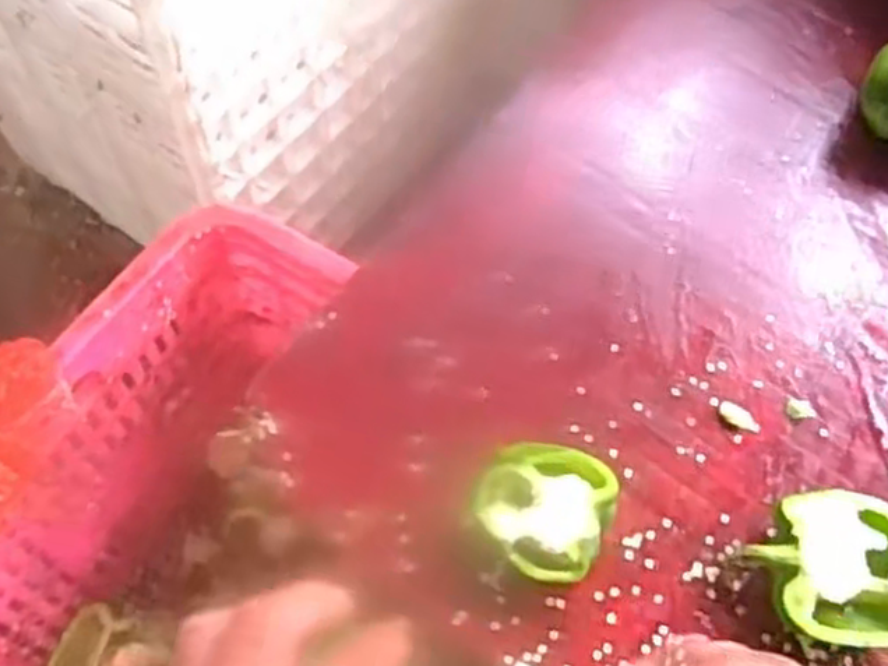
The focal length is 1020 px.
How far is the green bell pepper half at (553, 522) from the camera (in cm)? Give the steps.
Opposite edges: (469, 509), (616, 509)
Real span ≈ 7.6 cm
Span in the image = 616 - 469 = 147 px
Depth = focal length × real span / span in the image = 1020 × 7.6 / 147 = 52.7 cm
